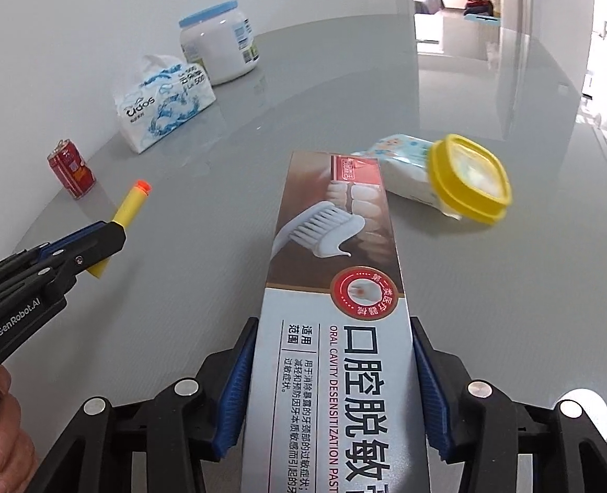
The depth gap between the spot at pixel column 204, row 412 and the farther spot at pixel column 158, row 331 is 6 inches.
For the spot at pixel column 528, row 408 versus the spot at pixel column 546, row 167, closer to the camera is the spot at pixel column 528, row 408.
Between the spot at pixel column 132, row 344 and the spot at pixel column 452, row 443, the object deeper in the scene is the spot at pixel column 132, row 344.
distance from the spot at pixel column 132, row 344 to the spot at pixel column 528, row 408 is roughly 10 inches
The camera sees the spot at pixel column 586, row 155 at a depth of 9 inches.
